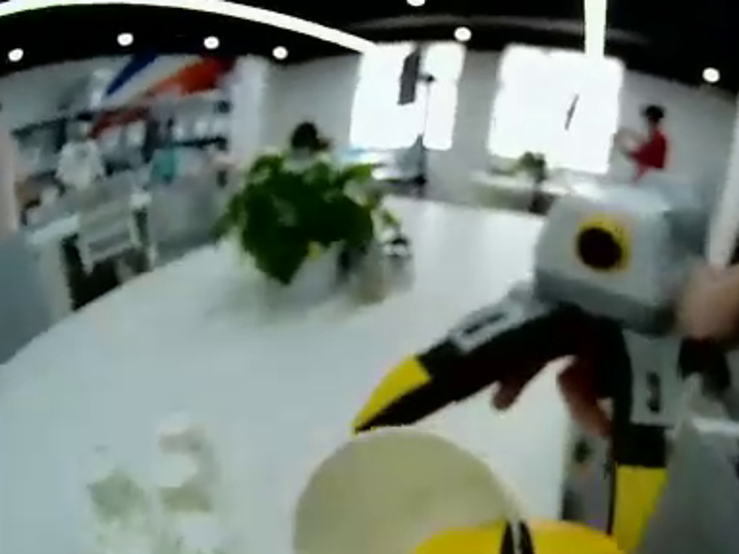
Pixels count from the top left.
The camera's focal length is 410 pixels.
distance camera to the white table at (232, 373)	0.637 metres
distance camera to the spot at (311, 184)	0.817 metres
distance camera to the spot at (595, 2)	2.625 metres
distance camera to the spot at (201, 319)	0.835 metres
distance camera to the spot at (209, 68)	5.110 metres
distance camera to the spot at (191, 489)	0.325 metres
